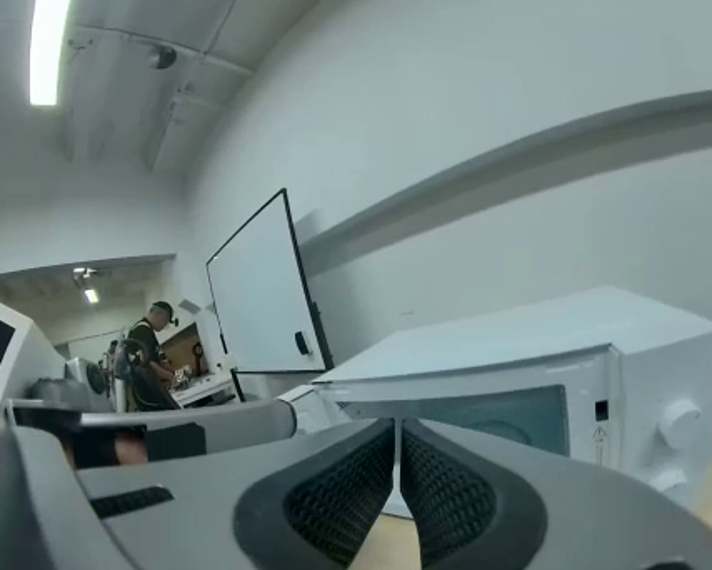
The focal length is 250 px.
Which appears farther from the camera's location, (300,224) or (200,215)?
(200,215)

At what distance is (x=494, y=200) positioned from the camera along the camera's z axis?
827 millimetres

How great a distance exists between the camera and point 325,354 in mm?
1213

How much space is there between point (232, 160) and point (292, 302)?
1428 millimetres

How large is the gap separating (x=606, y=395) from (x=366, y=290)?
45.28 inches

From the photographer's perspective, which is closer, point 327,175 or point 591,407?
point 591,407

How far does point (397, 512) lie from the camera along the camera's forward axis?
0.284m

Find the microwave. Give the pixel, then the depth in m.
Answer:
[541, 380], 0.176 m

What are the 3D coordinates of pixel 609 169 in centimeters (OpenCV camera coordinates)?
(80.9, -41.3, 53.9)

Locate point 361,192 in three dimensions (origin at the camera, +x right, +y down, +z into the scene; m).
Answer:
(0.015, -0.418, 1.117)

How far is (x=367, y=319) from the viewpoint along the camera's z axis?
129.1 centimetres

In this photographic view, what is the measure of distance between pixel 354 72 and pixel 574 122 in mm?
1027

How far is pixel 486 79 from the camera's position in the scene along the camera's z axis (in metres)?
0.699

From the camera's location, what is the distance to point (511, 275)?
2.678 feet

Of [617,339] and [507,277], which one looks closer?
[617,339]

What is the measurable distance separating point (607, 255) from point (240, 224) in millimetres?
2156

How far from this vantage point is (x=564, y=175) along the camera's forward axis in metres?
0.647

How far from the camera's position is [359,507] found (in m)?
0.075
